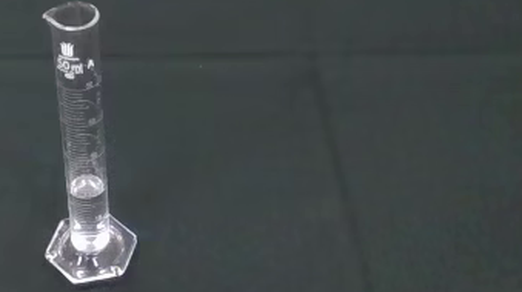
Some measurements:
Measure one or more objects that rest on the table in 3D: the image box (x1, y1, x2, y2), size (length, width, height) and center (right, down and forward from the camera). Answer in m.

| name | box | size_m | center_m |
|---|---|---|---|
| glass graduated cylinder | [57, 55, 109, 254] | [0.026, 0.010, 0.167] | [-0.107, 0.019, 0.573] |

